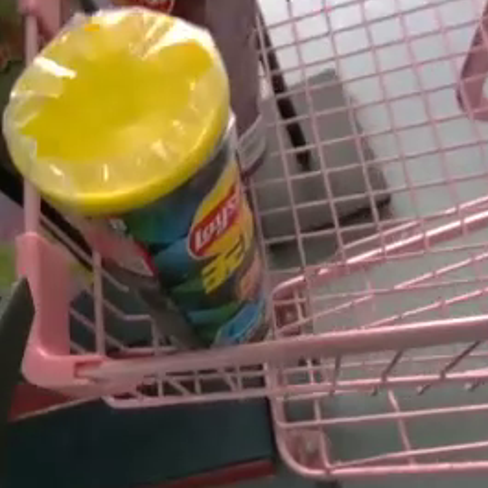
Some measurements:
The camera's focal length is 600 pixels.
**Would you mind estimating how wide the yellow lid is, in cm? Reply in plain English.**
Somewhere near 6.9 cm.

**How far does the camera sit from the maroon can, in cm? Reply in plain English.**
The depth is 29.1 cm.

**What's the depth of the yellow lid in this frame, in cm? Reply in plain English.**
About 17.8 cm.

